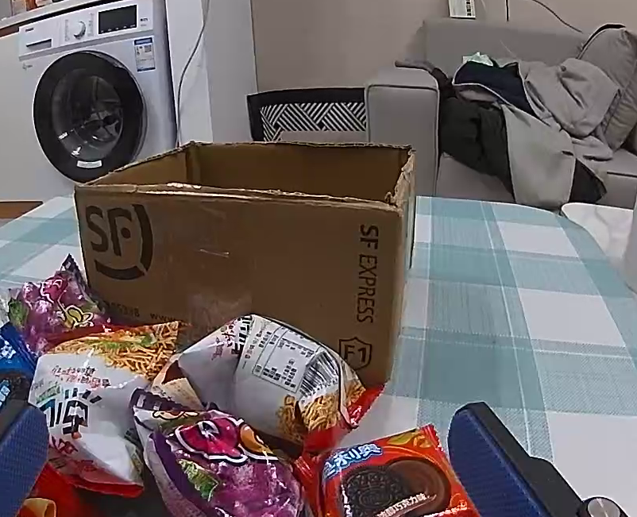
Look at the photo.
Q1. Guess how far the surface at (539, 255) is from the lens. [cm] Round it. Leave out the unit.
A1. 47

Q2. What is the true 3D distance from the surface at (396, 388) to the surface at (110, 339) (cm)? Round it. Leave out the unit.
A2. 17

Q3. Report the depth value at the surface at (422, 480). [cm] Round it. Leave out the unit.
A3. 19

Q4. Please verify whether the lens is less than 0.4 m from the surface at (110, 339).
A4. Yes

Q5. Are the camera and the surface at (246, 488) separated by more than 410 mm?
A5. No

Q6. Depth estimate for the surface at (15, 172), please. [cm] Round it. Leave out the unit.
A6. 203

